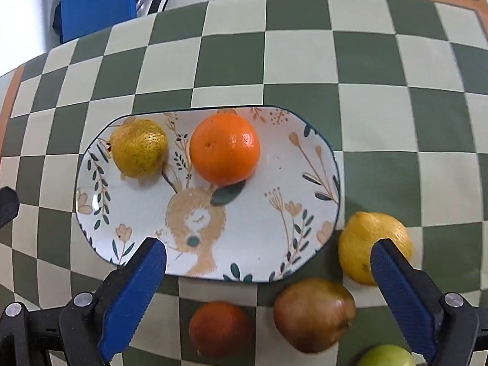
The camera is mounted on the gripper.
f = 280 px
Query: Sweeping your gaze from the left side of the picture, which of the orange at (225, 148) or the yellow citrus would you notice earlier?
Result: the yellow citrus
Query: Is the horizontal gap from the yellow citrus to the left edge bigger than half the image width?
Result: no
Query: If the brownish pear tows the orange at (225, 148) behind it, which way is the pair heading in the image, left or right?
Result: right
